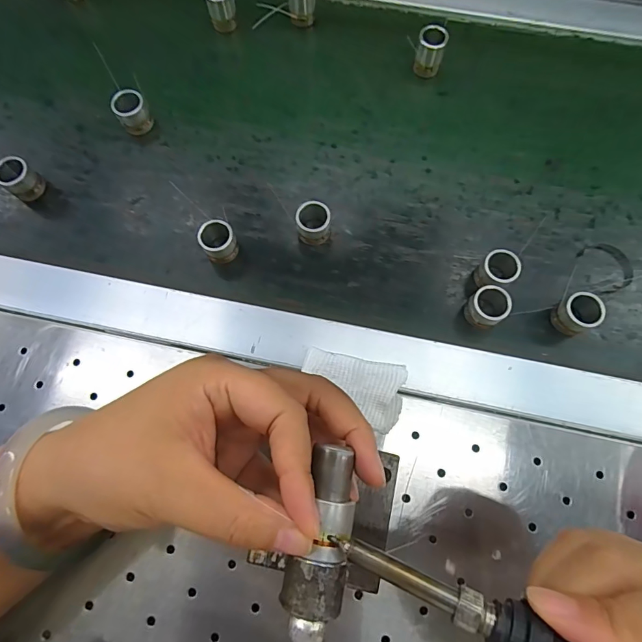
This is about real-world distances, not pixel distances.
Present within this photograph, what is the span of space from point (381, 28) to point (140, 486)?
1.354 feet

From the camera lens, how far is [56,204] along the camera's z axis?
12.72 inches

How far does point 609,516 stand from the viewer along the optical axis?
0.828 ft

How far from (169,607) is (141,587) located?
0.069 feet

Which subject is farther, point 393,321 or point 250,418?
point 393,321

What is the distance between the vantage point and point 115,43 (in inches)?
14.71

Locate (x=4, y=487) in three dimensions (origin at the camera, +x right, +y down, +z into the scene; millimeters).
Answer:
(-129, 68, 166)

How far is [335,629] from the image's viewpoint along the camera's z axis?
0.786 feet

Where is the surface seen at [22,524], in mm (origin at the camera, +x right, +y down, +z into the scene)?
(-124, 84, 168)

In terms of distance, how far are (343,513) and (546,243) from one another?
0.834 ft

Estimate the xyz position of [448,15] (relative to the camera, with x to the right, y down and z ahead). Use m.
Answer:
(0.116, -0.277, 0.368)

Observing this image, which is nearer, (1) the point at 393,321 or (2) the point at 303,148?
(1) the point at 393,321

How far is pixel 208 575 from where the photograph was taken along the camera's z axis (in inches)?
9.74

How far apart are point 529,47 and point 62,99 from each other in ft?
1.333

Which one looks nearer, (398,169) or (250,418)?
(250,418)

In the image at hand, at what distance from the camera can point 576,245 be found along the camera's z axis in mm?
304

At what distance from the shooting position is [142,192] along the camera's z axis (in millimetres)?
326

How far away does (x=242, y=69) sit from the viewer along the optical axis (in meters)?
0.358

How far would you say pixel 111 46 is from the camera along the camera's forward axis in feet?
1.219

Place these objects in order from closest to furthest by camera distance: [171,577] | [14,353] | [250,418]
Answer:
[250,418], [171,577], [14,353]

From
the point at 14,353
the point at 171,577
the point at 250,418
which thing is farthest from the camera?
the point at 14,353

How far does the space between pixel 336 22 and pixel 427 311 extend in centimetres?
28.7

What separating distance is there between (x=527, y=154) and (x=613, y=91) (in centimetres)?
10.2
